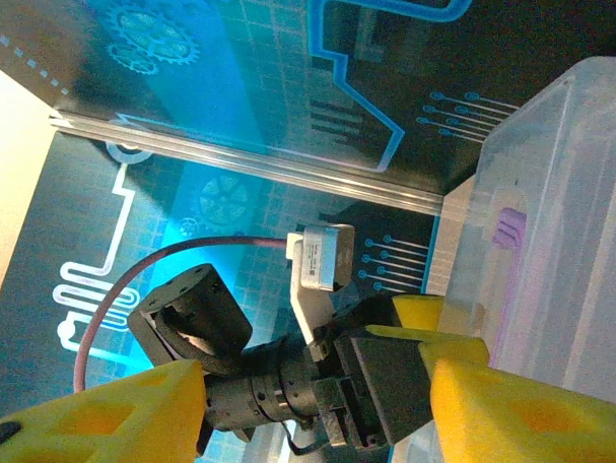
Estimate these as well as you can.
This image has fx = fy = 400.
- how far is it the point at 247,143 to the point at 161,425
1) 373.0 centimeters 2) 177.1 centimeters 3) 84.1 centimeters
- 3
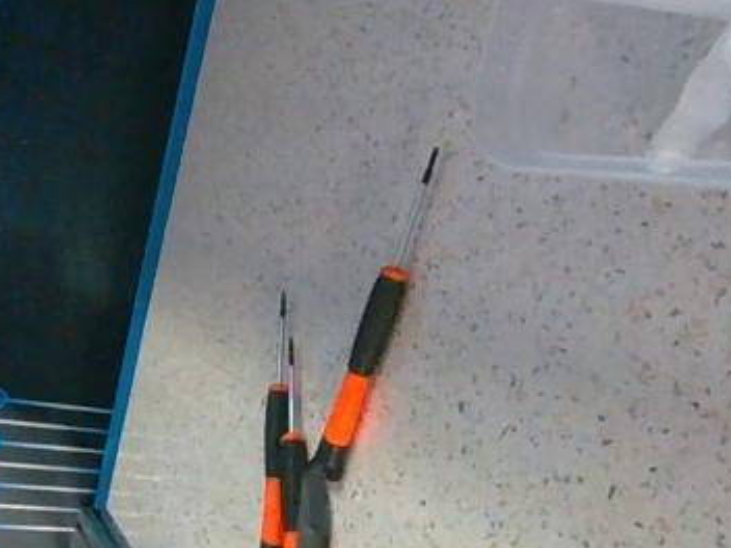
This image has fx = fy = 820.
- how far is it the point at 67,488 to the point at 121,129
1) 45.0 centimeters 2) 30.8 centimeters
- 2
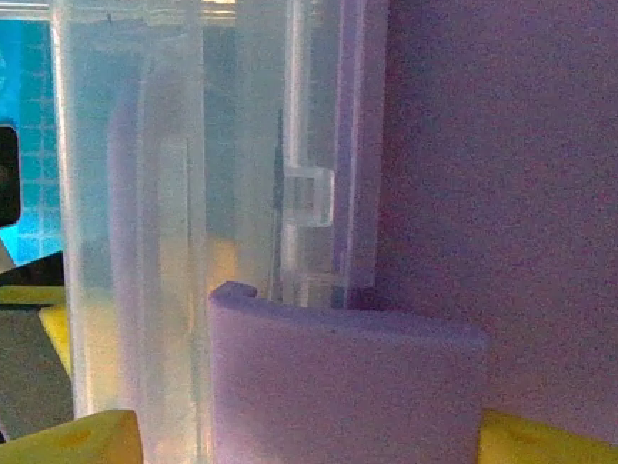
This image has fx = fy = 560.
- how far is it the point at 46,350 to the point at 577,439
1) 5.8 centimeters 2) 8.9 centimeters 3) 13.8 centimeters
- 3
